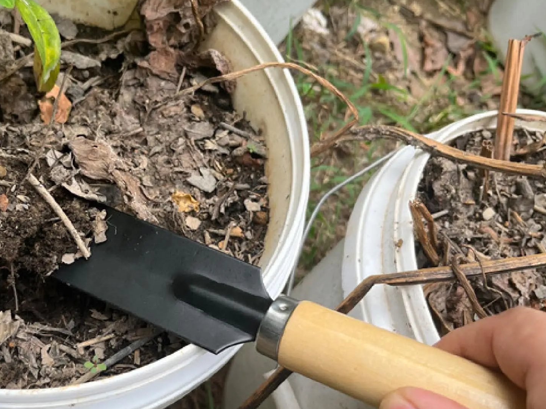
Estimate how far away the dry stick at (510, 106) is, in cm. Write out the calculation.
Edge pixels: (517, 39), (500, 159)
Real span ≈ 6.5 cm
Apparent span = √((517 - 500)² + (159 - 39)²) = 121 px
Focal length ≈ 660 px
Distance from the camera = focal length × real span / apparent span = 660 × 6.5 / 121 = 35.5 cm
